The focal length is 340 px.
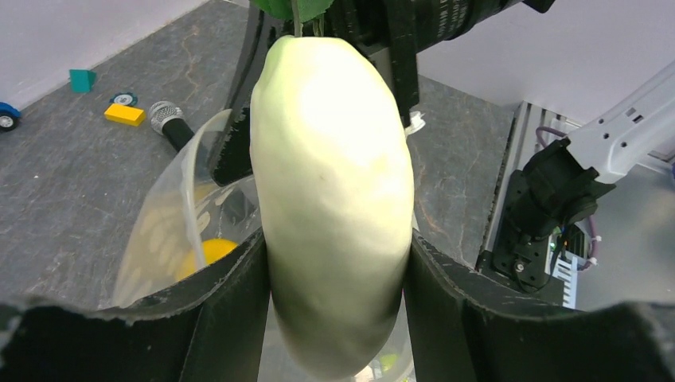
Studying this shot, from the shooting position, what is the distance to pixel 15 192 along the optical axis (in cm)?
43.7

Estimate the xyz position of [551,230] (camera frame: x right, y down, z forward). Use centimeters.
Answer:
(28.4, 5.2, 46.6)

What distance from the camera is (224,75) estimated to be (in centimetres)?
62.4

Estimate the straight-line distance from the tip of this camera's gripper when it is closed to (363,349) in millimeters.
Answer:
47

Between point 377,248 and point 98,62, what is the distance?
708mm

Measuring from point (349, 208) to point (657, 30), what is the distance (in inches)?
27.24

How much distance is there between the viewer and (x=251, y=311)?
0.103 meters

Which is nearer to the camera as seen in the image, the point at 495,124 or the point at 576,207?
the point at 576,207

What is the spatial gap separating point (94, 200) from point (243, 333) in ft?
1.504

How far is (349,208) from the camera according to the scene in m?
0.099

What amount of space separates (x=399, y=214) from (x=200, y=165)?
0.107 metres

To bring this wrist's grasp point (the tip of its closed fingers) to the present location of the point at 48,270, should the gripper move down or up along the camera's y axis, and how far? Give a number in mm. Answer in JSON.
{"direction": "down", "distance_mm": 70}

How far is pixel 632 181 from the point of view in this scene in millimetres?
595

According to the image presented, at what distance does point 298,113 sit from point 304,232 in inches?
1.39

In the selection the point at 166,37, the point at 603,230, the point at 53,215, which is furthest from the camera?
the point at 166,37

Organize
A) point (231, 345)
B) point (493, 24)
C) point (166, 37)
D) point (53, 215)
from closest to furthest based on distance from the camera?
point (231, 345), point (53, 215), point (493, 24), point (166, 37)

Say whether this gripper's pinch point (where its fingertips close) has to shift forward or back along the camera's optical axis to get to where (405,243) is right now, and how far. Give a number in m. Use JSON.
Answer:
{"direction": "back", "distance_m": 0.034}

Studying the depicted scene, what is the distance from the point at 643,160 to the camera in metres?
0.627

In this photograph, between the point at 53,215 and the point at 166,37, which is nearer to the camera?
the point at 53,215

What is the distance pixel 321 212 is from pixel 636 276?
0.581 metres

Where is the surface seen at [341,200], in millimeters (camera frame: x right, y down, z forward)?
(-1, 2, 97)

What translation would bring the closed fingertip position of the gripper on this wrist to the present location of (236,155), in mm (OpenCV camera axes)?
(-49, -36, 15)

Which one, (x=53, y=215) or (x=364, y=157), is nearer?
(x=364, y=157)

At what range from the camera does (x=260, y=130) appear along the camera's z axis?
0.101m

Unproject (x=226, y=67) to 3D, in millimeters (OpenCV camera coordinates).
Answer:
(-217, -232, 637)

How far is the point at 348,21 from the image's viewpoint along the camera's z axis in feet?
0.410

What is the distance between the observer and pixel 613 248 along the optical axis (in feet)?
1.661
